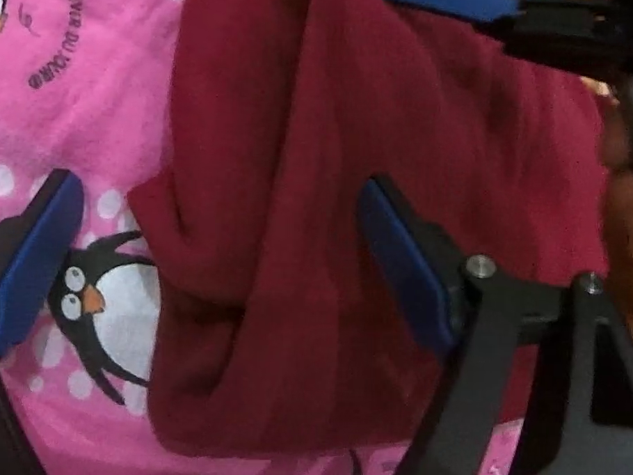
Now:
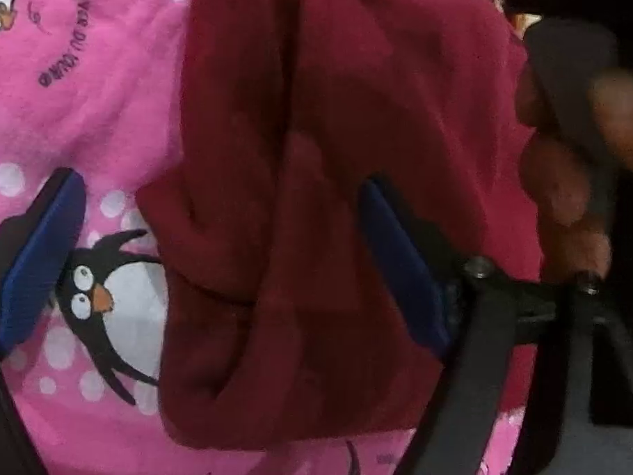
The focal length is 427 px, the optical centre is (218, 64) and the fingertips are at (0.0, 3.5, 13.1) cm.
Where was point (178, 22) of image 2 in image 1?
[174, 20]
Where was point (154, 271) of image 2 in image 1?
[147, 273]
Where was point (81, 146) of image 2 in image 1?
[74, 146]
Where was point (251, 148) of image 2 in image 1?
[248, 147]
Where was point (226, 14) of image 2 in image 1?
[224, 10]
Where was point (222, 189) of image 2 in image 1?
[215, 193]
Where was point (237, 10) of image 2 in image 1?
[236, 6]
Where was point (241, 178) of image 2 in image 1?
[236, 178]
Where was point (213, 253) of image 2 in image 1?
[201, 255]
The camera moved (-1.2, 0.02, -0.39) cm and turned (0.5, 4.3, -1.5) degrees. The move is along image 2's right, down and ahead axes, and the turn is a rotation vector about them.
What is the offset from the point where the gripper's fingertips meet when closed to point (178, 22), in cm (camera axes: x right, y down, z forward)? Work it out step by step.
In image 1: (174, 20)
Lens distortion: small
With the camera's turn undone = (174, 20) rotated by (-0.5, -4.3, 1.5) degrees = (142, 22)
Parallax in x = 142 - 178 = -36 px
Pixels from centre = 142 - 218 = -76 px
Depth = (focal length · move right - pixels from centre · move ahead) / parallax = (427 · (-1.2) - (-76) · (-0.39)) / (-36) = (-512.4 - 29.64) / (-36) = -542.04 / (-36) = 15.1 cm
Right of the camera = (x - centre x) · depth / focal length = (178 - 218) · 15.1 / 427 = -1.4 cm
Down from the camera = (y - centre y) · depth / focal length = (22 - 64) · 15.1 / 427 = -1.5 cm
From the fingertips = (right, down, depth) - fingertips = (-1.4, -1.5, 15.1) - (0.0, 3.5, 13.1) = (-1.4, -5.0, 2.0) cm
Between the fingers? no
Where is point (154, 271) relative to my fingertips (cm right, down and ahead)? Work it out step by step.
In image 1: (147, 273)
Lens distortion: large, but it has little effect on this depth
With the camera's turn undone = (147, 273) rotated by (-0.5, -4.3, 1.5) degrees = (108, 279)
Parallax in x = 108 - 154 = -46 px
Pixels from centre = 108 - 218 = -110 px
Depth = (focal length · move right - pixels from centre · move ahead) / parallax = (427 · (-1.2) - (-110) · (-0.39)) / (-46) = (-512.4 - 42.9) / (-46) = -555.3 / (-46) = 12.1 cm
Right of the camera ≈ -2.0 cm
Down from the camera ≈ 6.5 cm
From the fingertips = (right, down, depth) - fingertips = (-2.0, 6.5, 12.1) - (0.0, 3.5, 13.1) = (-2.0, 3.0, -1.0) cm
Between the fingers? no
